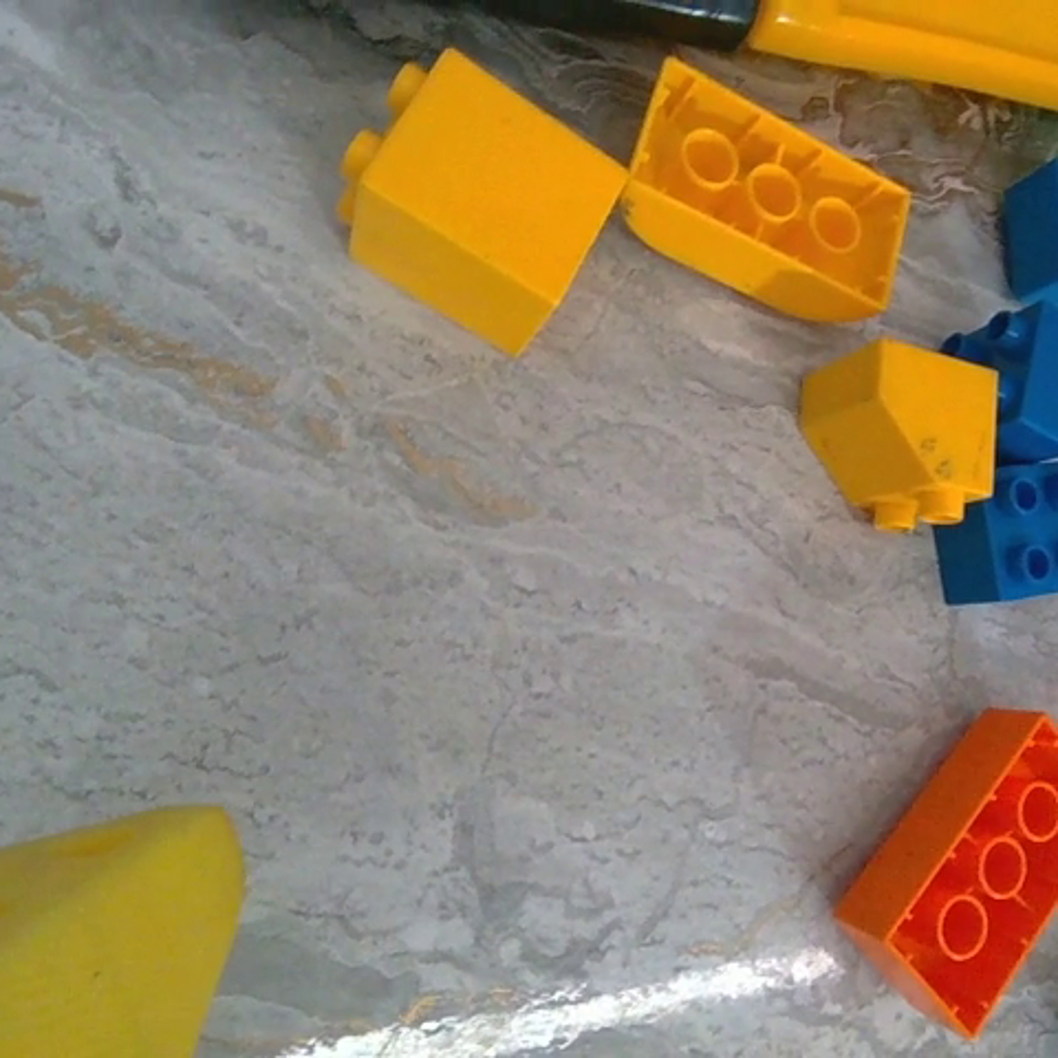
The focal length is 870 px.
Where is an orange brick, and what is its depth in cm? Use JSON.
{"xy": [948, 904], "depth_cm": 17.9}
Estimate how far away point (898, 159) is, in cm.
22.8
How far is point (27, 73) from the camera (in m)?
0.152
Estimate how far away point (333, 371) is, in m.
0.166
